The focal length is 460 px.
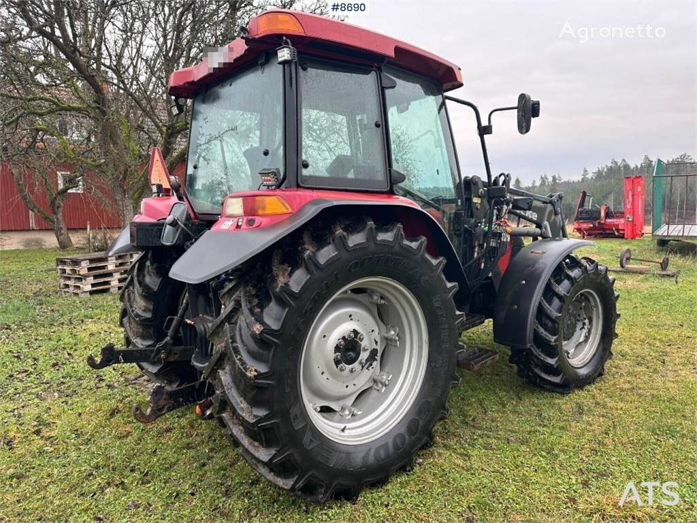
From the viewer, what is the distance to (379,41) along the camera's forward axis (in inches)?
102

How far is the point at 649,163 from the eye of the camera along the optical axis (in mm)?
52531

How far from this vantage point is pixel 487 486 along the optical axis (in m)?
2.38

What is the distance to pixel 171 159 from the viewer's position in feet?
34.8

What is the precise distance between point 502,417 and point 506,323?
0.65 meters

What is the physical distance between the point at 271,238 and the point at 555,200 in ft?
11.3

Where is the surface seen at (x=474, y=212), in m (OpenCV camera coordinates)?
(0.98, -0.38, 3.56)

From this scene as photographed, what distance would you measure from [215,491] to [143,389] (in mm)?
1573

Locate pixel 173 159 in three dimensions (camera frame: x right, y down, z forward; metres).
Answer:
(-4.01, -2.33, 10.55)

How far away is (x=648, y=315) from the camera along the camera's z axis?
18.7 feet

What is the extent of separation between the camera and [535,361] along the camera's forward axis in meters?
3.39

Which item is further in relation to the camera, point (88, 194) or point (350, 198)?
point (88, 194)

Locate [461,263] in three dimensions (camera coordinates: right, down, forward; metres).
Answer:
(0.87, 0.01, 3.51)

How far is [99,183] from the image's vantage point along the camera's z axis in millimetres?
15656

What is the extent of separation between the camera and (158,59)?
9.84 meters

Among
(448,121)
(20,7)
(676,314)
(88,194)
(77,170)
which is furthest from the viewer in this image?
(88,194)

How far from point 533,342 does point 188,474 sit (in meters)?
2.46

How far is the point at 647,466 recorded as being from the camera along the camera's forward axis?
2531mm

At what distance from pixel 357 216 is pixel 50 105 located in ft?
35.7

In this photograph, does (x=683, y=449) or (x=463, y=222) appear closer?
(x=683, y=449)

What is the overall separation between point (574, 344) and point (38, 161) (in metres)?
13.8

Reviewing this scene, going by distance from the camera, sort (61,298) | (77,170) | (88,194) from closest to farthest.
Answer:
(61,298) → (77,170) → (88,194)

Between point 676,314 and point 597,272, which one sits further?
point 676,314
